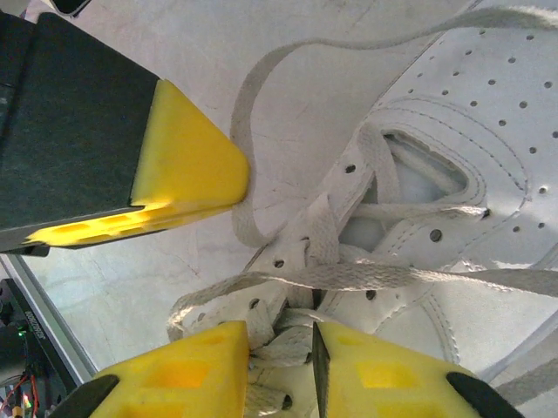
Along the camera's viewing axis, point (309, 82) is 0.20 meters out.
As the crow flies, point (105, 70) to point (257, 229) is 0.15 meters.
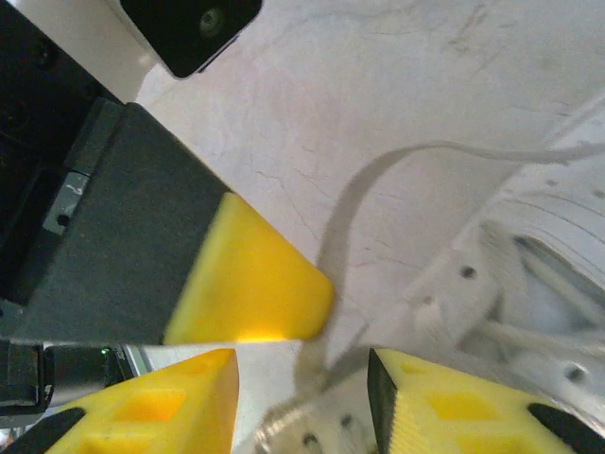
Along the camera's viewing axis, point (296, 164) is 0.26 meters out.
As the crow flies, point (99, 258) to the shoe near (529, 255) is 0.10 meters.
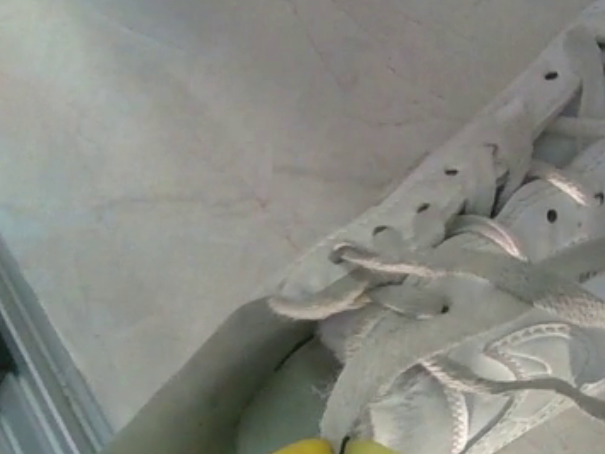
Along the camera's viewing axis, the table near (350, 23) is 0.31 meters out.
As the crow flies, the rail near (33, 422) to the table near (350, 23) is 0.29 meters.
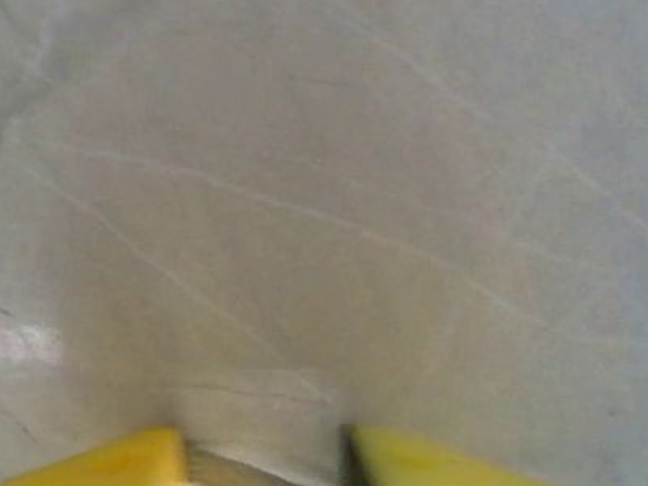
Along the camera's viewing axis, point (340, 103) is 0.07 meters out.
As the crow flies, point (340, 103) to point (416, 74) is 0.01 meters.
